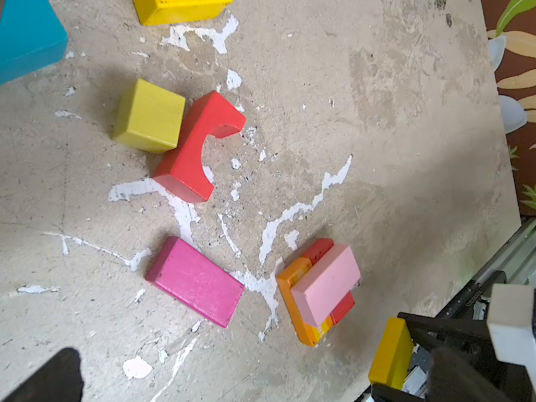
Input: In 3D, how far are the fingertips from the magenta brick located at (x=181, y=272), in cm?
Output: 12.8 centimetres.
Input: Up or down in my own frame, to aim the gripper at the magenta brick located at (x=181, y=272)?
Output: Down.
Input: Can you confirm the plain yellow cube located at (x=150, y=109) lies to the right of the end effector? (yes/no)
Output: No.
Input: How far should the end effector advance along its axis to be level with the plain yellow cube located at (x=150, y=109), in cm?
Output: 12.9 centimetres.
